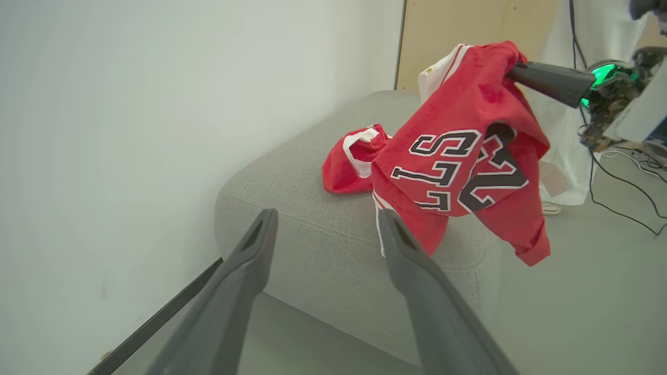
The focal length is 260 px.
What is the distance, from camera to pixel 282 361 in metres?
0.53

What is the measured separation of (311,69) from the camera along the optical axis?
2.762ft

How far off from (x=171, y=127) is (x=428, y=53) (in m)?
1.52

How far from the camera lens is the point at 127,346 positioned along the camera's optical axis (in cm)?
51.3

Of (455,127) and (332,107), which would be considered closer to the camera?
(455,127)

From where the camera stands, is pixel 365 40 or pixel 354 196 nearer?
pixel 354 196

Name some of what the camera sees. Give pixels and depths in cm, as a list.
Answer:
- wooden panel [458, 26]: 145.2 cm
- seat [292, 208]: 44.2 cm
- jersey [458, 157]: 20.8 cm

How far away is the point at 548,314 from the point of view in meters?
0.60

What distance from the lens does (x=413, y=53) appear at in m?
1.55

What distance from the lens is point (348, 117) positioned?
0.79 m

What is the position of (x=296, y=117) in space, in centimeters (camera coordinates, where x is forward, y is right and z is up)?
(84.6, -12.2, 20.8)

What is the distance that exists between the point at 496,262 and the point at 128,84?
65.9cm

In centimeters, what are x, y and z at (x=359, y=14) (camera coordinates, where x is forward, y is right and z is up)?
(103.5, 10.7, 68.6)

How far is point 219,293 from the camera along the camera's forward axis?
0.07 metres

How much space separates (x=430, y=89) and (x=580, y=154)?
852 mm

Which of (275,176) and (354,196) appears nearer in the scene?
(354,196)

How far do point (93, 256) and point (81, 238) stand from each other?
42 millimetres

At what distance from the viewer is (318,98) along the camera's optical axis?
93.1 centimetres
